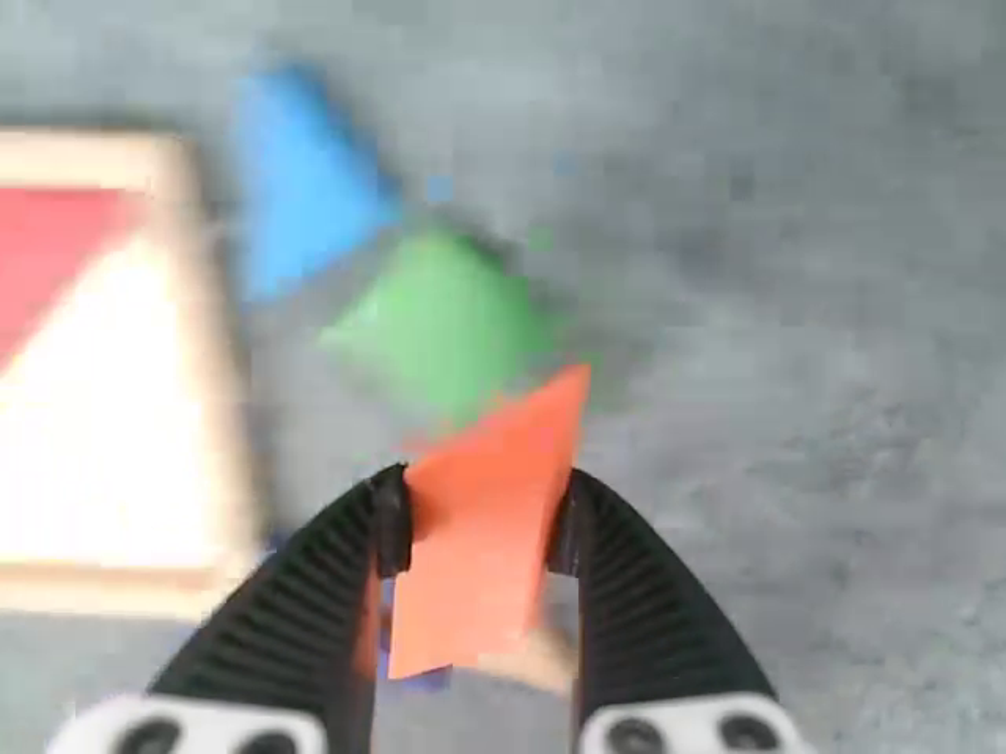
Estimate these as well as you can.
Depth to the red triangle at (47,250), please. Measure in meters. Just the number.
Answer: 0.150
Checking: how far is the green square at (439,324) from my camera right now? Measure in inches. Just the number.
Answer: 6.2
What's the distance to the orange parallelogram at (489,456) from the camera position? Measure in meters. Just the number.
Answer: 0.118
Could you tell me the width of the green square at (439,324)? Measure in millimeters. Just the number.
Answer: 38
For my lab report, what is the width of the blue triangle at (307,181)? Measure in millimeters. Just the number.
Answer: 30
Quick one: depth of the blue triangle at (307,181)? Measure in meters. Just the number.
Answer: 0.142
